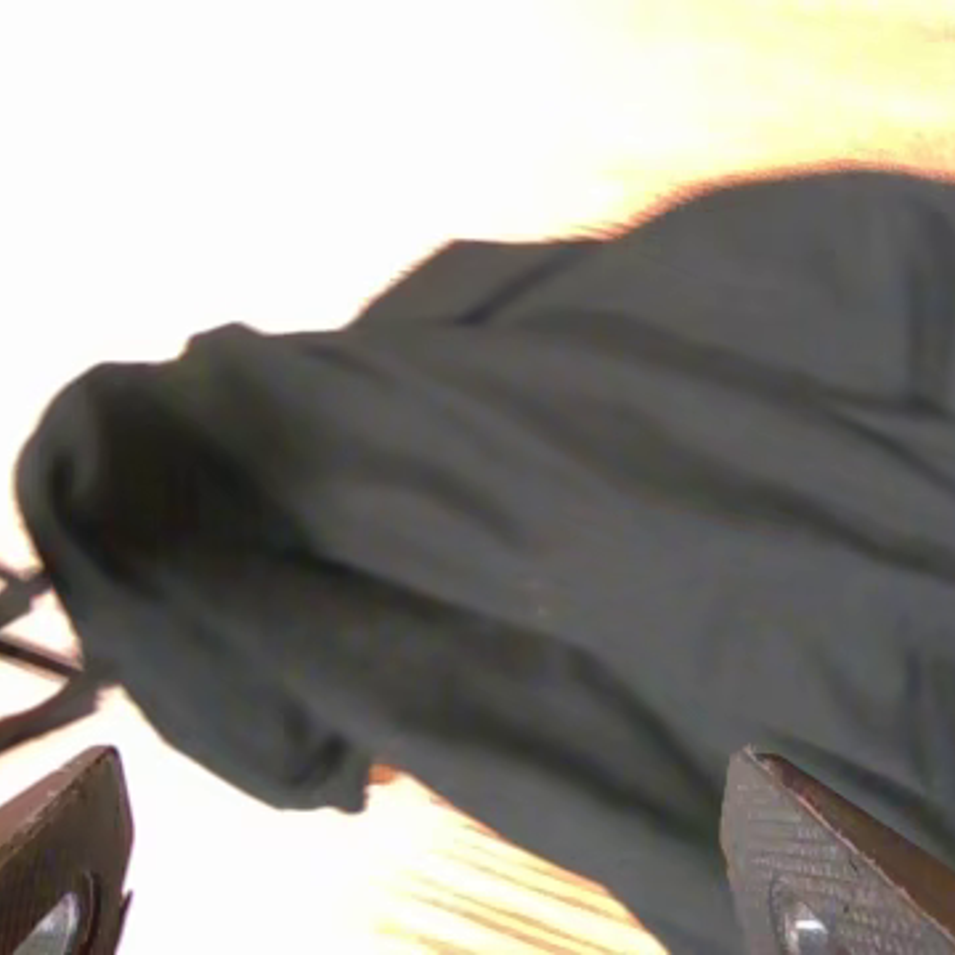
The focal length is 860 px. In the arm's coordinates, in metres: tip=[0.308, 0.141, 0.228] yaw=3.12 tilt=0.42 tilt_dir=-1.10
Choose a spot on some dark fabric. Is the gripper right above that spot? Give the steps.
Dark fabric: pixel (775, 476)
Spot straight below the gripper: (573, 547)
Offset right in the image ~ 0.064 m
Offset up in the image ~ 0.024 m
Image right, in the arm's axes = (cos(yaw), sin(yaw)) = (cos(3.12), sin(3.12)) = (-1.000, 0.022)
Image up, in the arm's axes = (-sin(yaw), cos(yaw)) = (-0.022, -1.000)
Move = offset right * image right + offset up * image up = 0.064 * (-1.000, 0.022) + 0.024 * (-0.022, -1.000) = (-0.065, -0.023) m
Goal = tip + move = (0.308, 0.141) + (-0.065, -0.023) = (0.243, 0.118) m
Length of the move = sqrt((-0.065)**2 + (-0.023)**2) = 0.069 m
Lined up (within 0.02 m)? 0.069 >= 0.02, so no
